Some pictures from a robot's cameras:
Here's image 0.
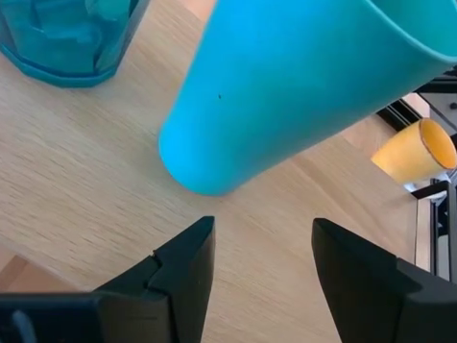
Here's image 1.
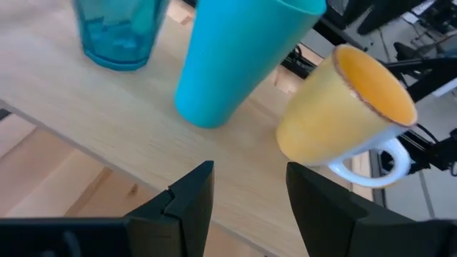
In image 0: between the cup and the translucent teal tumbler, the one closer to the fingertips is the translucent teal tumbler.
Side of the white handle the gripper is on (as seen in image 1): left
